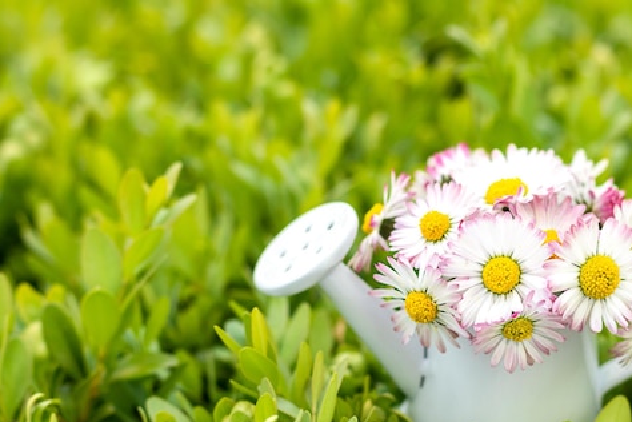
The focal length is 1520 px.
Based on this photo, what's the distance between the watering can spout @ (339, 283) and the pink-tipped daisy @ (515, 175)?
approx. 50 millimeters
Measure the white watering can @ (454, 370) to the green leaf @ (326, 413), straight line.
approx. 36 millimeters
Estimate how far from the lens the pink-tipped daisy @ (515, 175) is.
approx. 363 millimeters
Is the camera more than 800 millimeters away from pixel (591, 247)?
no
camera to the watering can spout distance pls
approx. 366 millimeters
